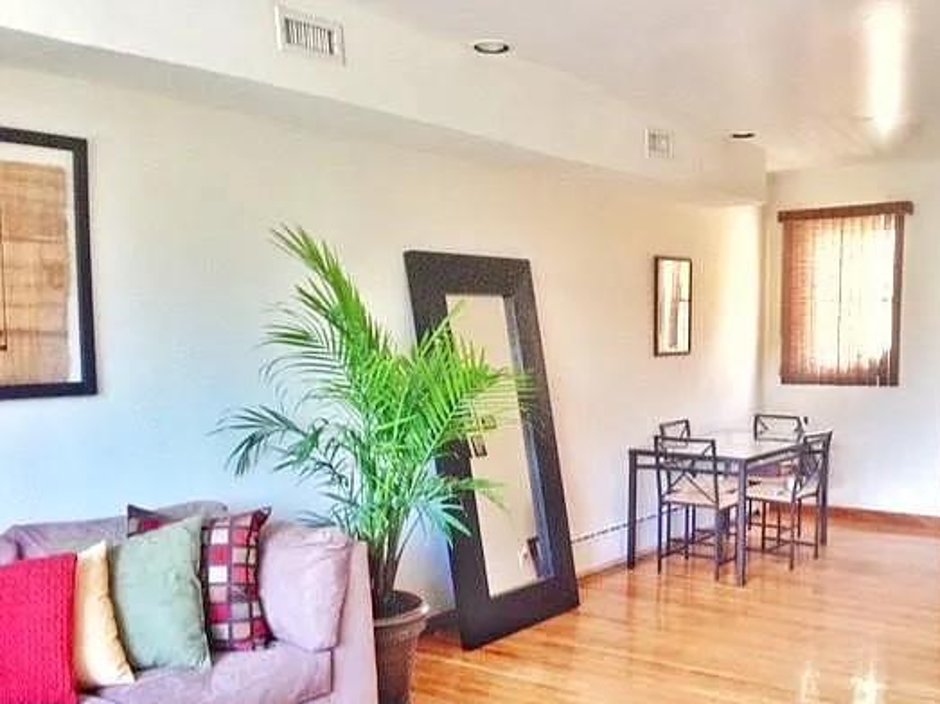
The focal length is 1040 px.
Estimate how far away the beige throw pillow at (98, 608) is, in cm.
274.6
